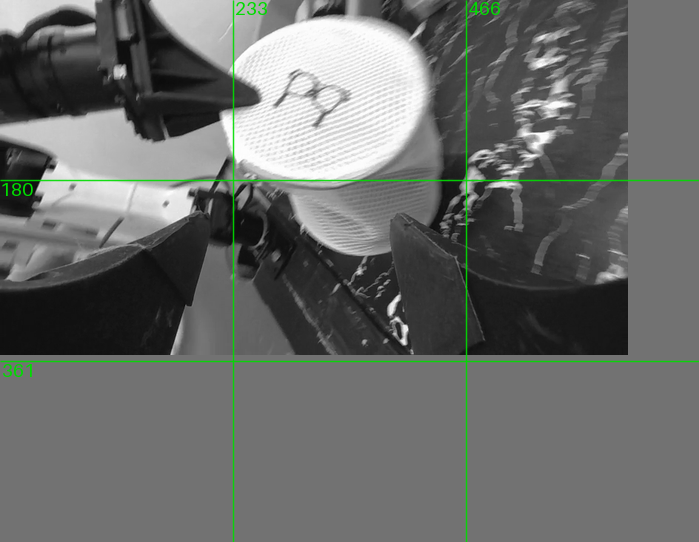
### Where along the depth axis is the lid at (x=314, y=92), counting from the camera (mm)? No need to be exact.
239mm

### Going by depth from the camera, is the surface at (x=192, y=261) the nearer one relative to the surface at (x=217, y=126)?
Yes

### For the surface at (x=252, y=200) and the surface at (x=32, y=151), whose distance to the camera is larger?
The surface at (x=252, y=200)

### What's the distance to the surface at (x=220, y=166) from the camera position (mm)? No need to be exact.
819mm

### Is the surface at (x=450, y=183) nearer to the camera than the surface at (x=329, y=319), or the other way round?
The surface at (x=450, y=183)

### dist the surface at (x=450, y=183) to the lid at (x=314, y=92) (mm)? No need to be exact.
192mm

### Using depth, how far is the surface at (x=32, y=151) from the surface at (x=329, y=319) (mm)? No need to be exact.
452mm

